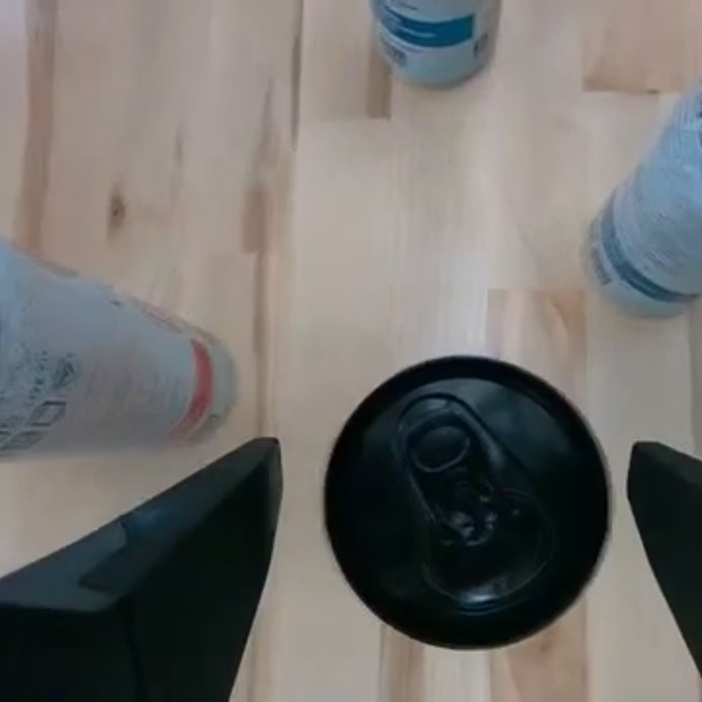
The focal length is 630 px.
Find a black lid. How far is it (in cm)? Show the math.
Position in the image: (467, 500)
Edges: (467, 359), (467, 648)
Apparent size = 648 − 359 = 289 px
Actual size ≈ 5.2 cm
Depth = focal length × actual size / apparent size = 630 × 5.2 / 289 = 11.3 cm
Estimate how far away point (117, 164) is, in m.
0.294
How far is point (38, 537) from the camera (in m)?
0.277
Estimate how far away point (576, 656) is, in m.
0.260
